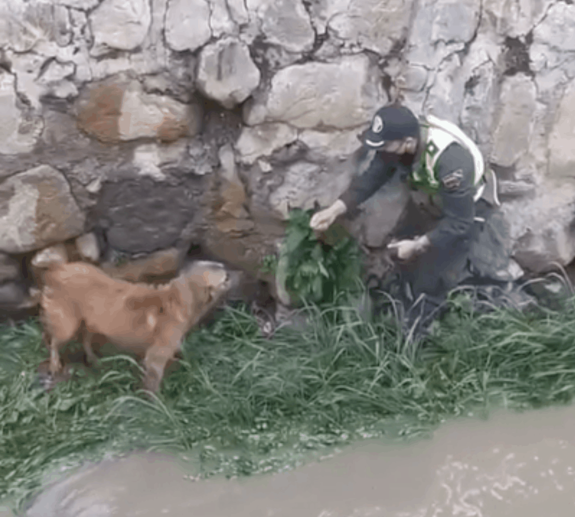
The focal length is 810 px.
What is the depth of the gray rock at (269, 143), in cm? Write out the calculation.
Endpoints: (237, 158), (297, 131)
Real size ~ 30.5 cm
Apparent size = sqrt((297 - 237)**2 + (158 - 131)**2) = 66 px
Depth = focal length * real size / apparent size = 810 * 30.5 / 66 = 374.3 cm
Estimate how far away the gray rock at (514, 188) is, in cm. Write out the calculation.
Endpoints: (497, 189), (534, 189)
Real size ~ 17.4 cm
Apparent size = 534 - 497 = 37 px
Depth = focal length * real size / apparent size = 810 * 17.4 / 37 = 380.9 cm
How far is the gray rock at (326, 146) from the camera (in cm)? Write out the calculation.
Endpoints: (302, 143), (361, 142)
Real size ~ 27.2 cm
Apparent size = sqrt((361 - 302)**2 + (143 - 142)**2) = 59 px
Depth = focal length * real size / apparent size = 810 * 27.2 / 59 = 373.4 cm
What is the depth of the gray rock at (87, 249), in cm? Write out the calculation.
Endpoints: (92, 232), (92, 262)
Real size ~ 14.5 cm
Apparent size = 262 - 232 = 30 px
Depth = focal length * real size / apparent size = 810 * 14.5 / 30 = 391.5 cm
